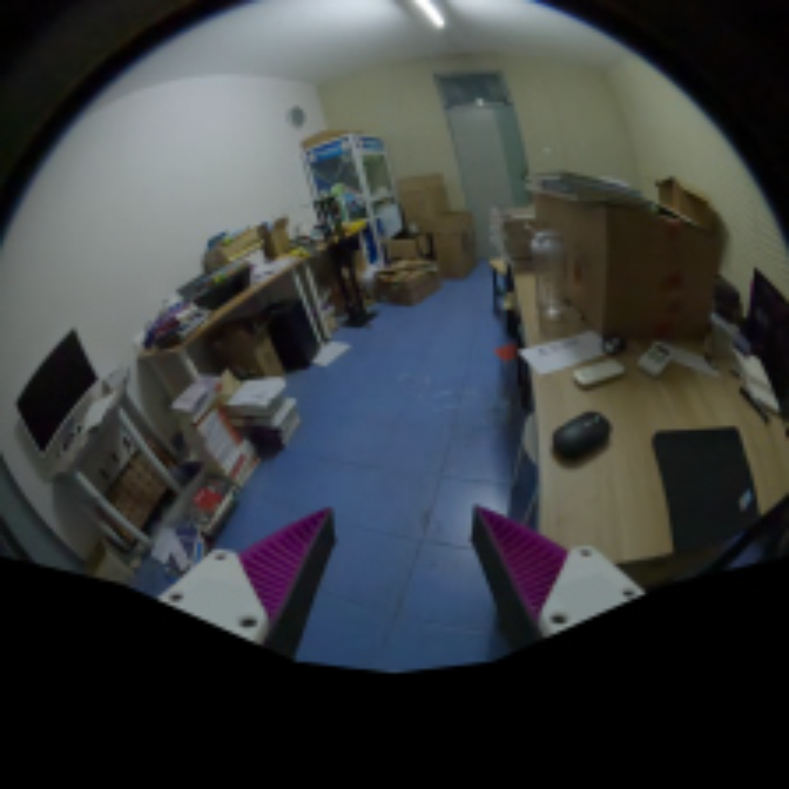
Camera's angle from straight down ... 53°
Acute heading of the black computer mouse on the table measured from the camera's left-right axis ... 17°
